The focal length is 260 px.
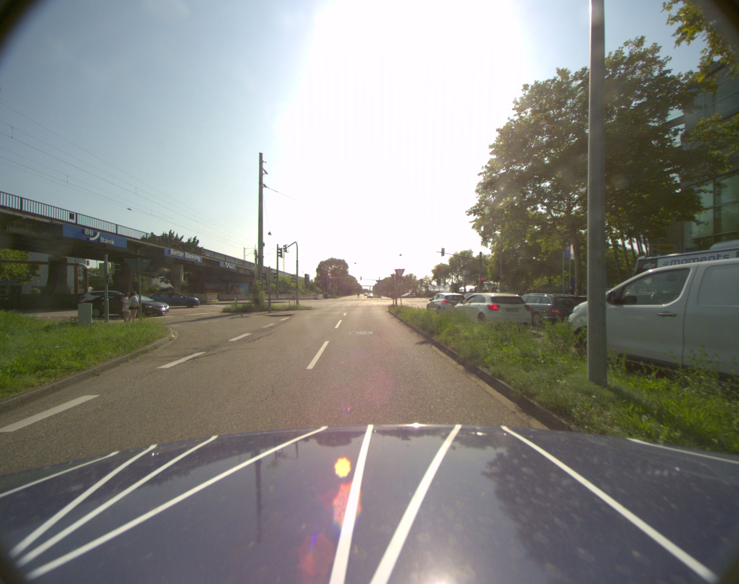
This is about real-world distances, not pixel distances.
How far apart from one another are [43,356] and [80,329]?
4675mm

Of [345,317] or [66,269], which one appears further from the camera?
[66,269]

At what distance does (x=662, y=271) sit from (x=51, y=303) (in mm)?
40885

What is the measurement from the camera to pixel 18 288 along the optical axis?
56698 mm

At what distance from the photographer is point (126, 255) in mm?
26833

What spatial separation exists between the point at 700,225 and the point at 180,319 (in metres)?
29.6

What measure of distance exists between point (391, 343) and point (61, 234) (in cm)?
2704

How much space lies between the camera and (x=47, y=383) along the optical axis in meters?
4.49

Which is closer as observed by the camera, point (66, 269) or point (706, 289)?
point (706, 289)

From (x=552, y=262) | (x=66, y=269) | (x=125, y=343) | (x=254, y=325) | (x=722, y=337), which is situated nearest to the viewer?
(x=722, y=337)

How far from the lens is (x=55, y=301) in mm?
23184

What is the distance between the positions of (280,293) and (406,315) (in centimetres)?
4837

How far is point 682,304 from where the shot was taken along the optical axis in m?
3.69

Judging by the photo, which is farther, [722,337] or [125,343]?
[125,343]

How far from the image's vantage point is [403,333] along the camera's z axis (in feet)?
33.7

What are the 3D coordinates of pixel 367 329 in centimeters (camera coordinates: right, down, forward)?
(-13, 153, 1143)

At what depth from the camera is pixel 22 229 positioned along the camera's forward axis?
56.6 feet

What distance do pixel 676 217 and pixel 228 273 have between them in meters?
57.6

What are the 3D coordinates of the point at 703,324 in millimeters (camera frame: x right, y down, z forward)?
(4419, 388, 3449)

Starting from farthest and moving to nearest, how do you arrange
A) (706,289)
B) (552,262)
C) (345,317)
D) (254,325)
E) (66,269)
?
(552,262) > (66,269) > (345,317) > (254,325) > (706,289)

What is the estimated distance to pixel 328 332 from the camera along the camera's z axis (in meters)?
10.8

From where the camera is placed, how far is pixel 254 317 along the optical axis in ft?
56.2

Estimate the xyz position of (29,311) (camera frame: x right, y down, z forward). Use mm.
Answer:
(-27181, 1301, 20665)
